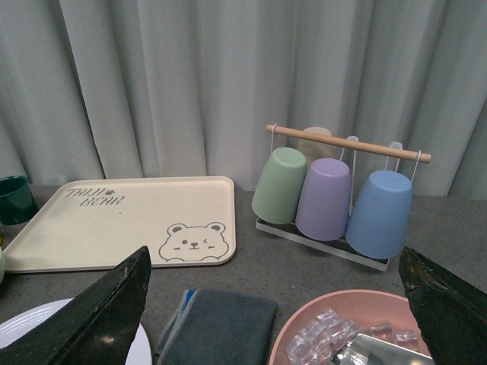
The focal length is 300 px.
The left-right offset of the cup rack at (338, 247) with respect to the end effector is 14cm to the right.
Distance from the claw tips to the plate at (17, 326) is estimated at 41cm.
In the pointing direction, the distance still to close between the jaws and the cup rack is 29cm.
The grey cloth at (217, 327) lies ahead of the gripper tips, along the gripper axis, by 15cm.
Getting the TCP in line with the grey cloth takes 4cm to the left and 26cm down.
